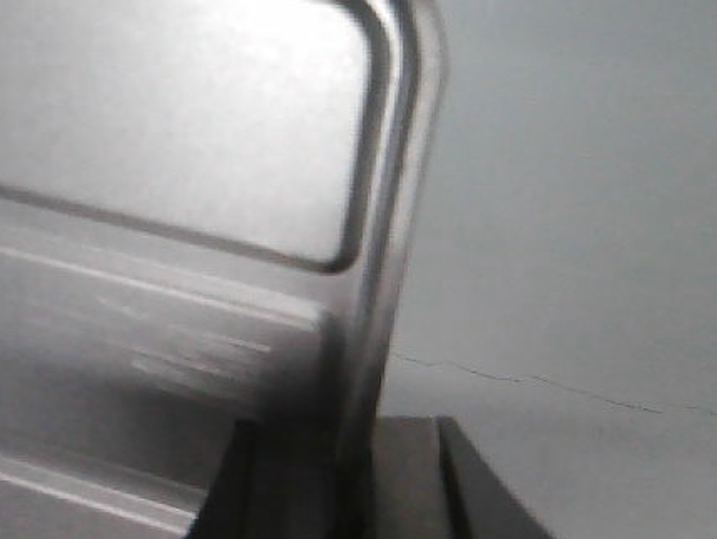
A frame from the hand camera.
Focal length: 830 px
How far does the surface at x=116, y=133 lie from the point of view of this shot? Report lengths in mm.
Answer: Around 115 mm.
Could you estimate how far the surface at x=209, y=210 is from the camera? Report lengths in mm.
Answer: 116 mm or so.
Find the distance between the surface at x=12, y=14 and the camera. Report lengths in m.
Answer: The depth is 0.114 m.
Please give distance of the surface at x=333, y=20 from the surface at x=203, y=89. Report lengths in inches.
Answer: It comes to 0.8 in.
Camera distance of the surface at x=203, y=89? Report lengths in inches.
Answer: It's roughly 4.4 in from the lens.
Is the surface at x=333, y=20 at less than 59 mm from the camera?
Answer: No.
